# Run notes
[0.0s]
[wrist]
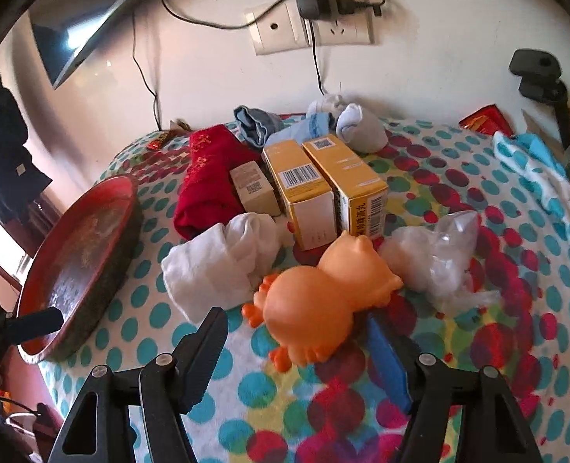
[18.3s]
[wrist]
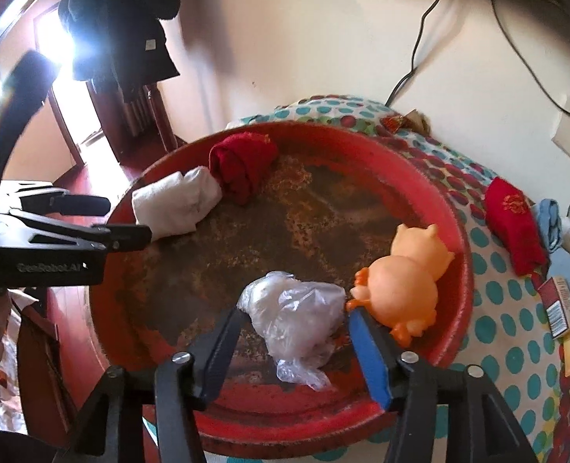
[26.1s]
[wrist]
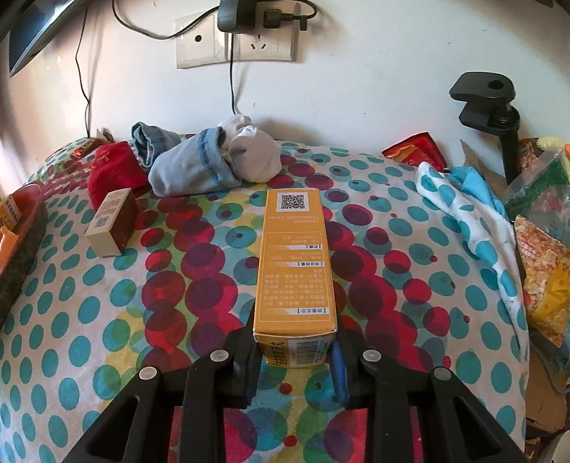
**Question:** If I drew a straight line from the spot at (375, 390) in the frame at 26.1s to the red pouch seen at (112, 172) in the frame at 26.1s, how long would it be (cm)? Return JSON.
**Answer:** {"estimate_cm": 29.4}

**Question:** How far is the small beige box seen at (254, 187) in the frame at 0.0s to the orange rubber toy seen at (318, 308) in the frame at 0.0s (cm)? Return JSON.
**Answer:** {"estimate_cm": 12.9}

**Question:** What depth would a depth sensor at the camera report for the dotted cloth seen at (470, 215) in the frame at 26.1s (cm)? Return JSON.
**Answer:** {"estimate_cm": 17.0}

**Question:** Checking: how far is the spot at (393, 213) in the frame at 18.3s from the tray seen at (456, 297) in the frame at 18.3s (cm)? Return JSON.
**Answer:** {"estimate_cm": 11.4}

